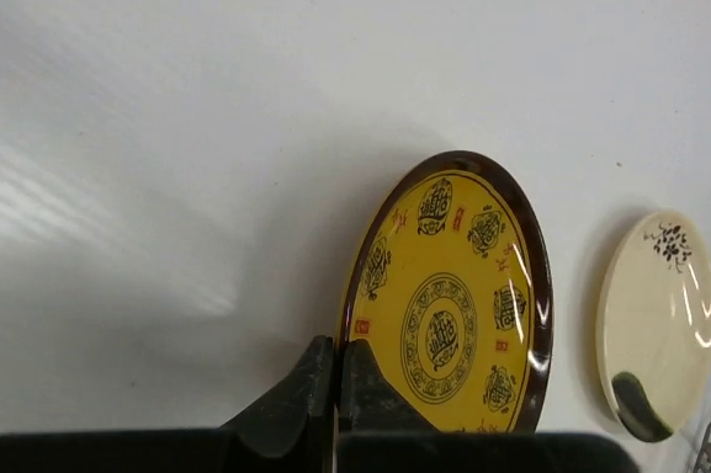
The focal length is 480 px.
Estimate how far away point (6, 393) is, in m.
0.126
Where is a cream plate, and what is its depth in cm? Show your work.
Position in the image: (656, 319)
Opposite edges: (648, 441), (663, 212)
Span in the image = sqrt((663 - 648)^2 + (441 - 212)^2) = 229 px
Real span: about 14.5 cm
Distance = focal length * real span / span in the image = 480 * 14.5 / 229 = 30.4 cm
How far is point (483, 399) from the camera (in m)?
0.210
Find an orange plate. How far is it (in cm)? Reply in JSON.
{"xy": [450, 296], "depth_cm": 20.0}
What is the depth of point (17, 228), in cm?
12.6
